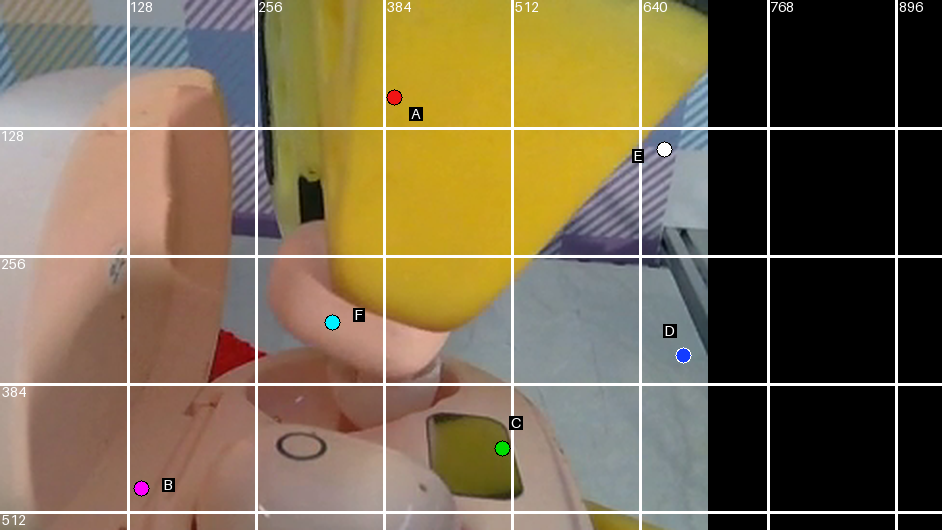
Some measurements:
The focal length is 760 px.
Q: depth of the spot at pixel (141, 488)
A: Maybe 0.072 meters.
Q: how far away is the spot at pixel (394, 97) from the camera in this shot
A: About 0.065 meters from the camera.
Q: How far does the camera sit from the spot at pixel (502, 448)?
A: 0.077 meters from the camera.
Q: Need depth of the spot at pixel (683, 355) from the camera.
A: That's 0.515 meters.
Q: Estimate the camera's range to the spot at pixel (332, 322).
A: Roughly 0.078 meters from the viewpoint.
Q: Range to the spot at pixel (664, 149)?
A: The spot at pixel (664, 149) sits about 0.659 meters away.
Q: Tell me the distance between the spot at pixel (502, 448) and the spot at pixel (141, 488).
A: That's roughly 0.036 meters.
